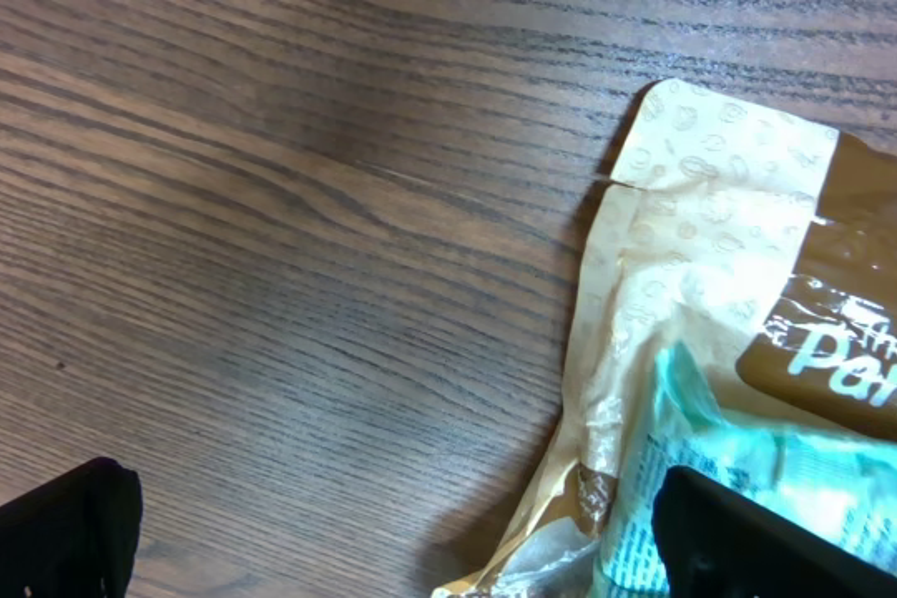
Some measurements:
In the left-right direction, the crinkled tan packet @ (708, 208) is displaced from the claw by 0.082 m to the right.
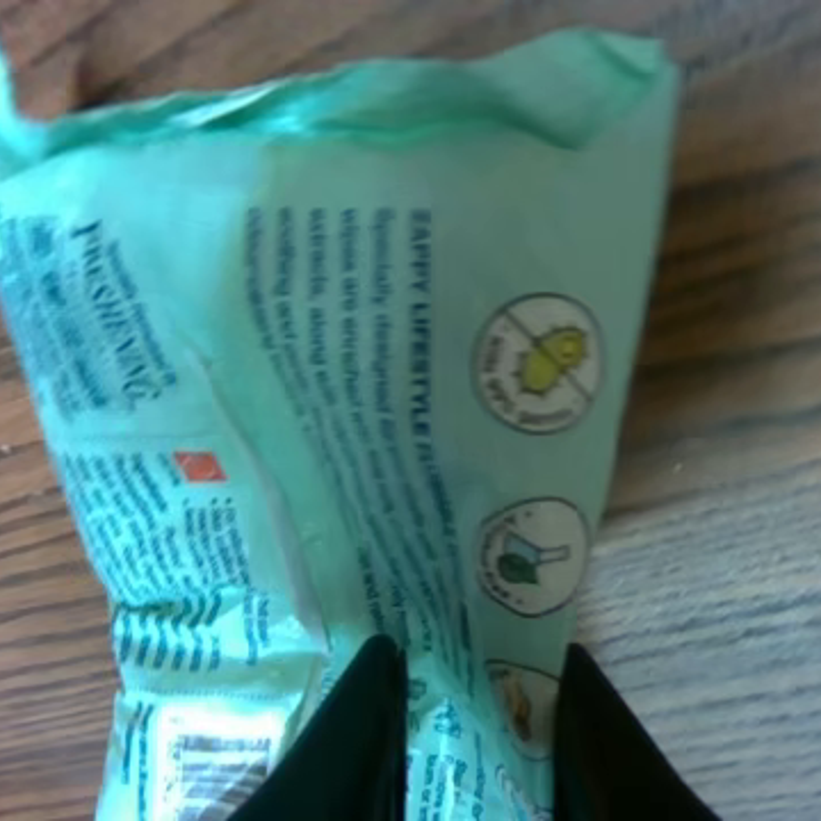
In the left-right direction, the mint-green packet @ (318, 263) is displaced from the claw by 0.017 m to the left.
